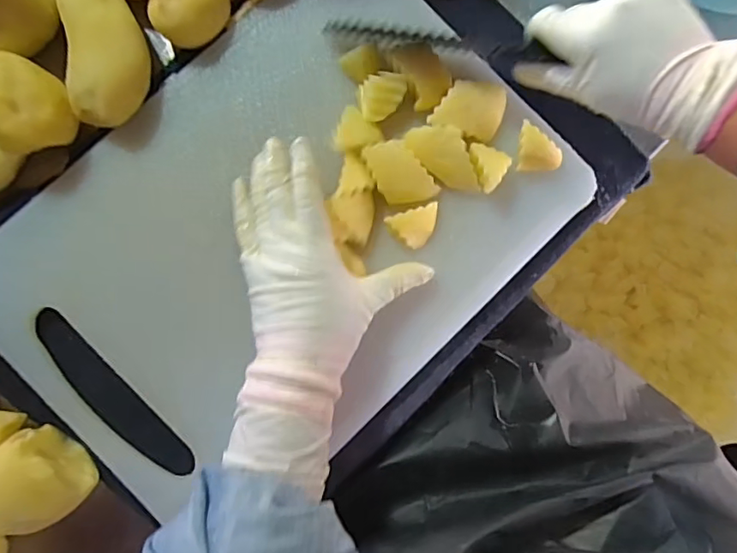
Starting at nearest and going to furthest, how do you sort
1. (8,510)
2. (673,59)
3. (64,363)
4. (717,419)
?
(673,59) < (8,510) < (64,363) < (717,419)

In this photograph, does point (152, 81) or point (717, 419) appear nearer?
point (152, 81)

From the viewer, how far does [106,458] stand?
386mm

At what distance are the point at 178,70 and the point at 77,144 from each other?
0.089 metres

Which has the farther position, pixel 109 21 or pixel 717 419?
pixel 717 419

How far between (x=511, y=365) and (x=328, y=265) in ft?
0.561

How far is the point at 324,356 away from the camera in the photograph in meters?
0.330

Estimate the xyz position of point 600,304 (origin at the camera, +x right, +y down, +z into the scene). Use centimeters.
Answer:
(41.4, 4.9, 90.2)

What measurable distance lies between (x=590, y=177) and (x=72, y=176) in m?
0.374

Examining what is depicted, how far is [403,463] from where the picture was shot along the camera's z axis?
15.15 inches

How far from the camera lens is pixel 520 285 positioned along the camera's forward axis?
0.387m

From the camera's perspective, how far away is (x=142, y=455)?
0.384 meters

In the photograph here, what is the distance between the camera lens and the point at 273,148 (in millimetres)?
353

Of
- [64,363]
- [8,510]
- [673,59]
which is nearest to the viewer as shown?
[673,59]

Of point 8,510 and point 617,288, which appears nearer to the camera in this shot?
point 8,510

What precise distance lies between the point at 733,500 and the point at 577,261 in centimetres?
58.7

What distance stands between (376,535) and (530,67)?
0.345 meters

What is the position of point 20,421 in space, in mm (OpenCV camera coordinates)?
(-237, 99, 386)

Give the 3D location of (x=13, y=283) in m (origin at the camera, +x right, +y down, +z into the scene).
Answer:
(-0.245, 0.004, 0.389)

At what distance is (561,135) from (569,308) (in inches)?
22.79

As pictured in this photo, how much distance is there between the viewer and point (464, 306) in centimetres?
38.2

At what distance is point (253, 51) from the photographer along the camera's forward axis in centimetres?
38.9

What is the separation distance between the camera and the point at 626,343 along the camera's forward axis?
89.4 cm
